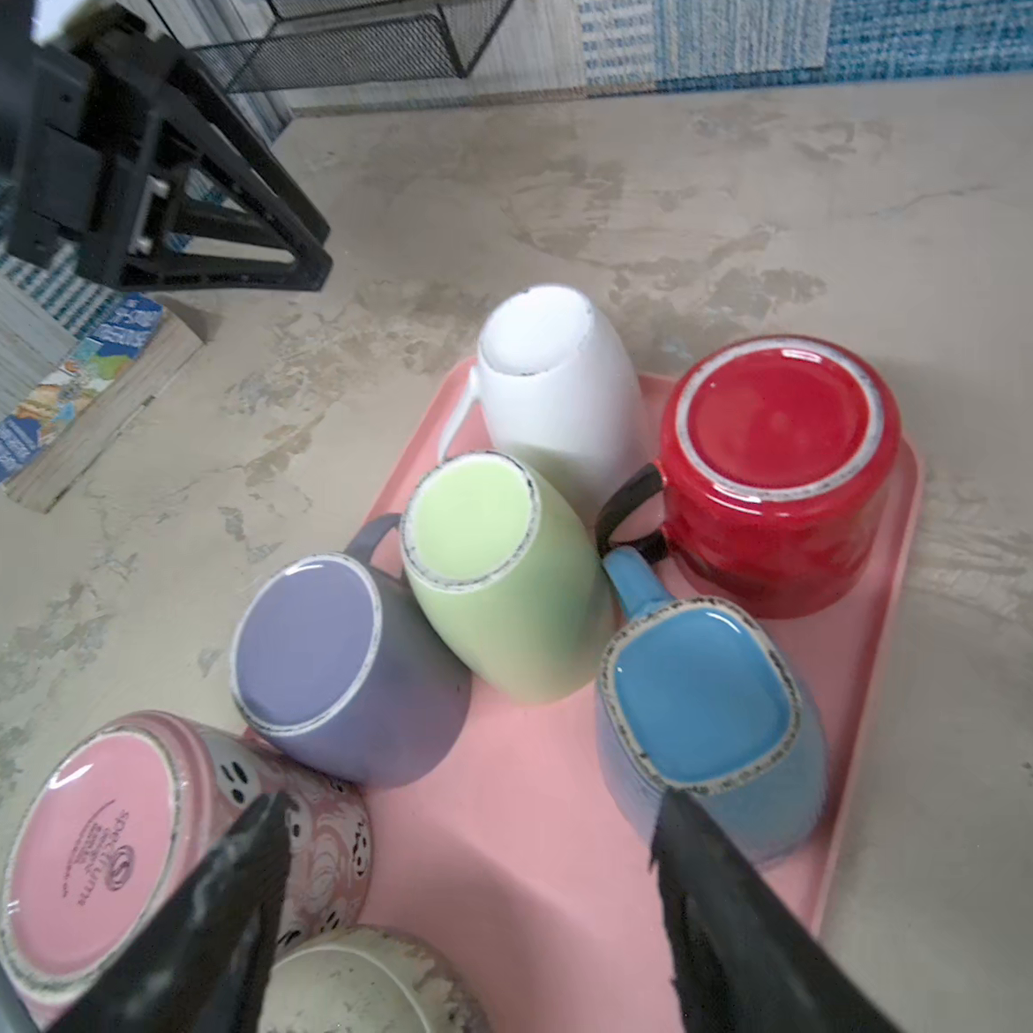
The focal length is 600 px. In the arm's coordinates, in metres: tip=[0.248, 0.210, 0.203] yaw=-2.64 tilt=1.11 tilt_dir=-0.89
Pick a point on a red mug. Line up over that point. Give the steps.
Red mug: at (779, 428)
Where the gripper would land: (626, 895)
Offset right in the image ~ 0.089 m
Offset up in the image ~ 0.133 m
Image right, in the arm's axes = (cos(yaw), sin(yaw)) = (cos(-2.64), sin(-2.64)) = (-0.877, -0.481)
Image up, in the arm's axes = (-sin(yaw), cos(yaw)) = (0.481, -0.877)
Move = offset right * image right + offset up * image up = 0.089 * (-0.877, -0.481) + 0.133 * (0.481, -0.877) = (-0.014, -0.159) m
Target = tip + move = (0.248, 0.210) + (-0.014, -0.159) = (0.234, 0.051) m
Distance to move = sqrt((-0.014)**2 + (-0.159)**2) = 0.160 m
Lined up to begin with (within 0.02 m)? 0.160 >= 0.02, so no
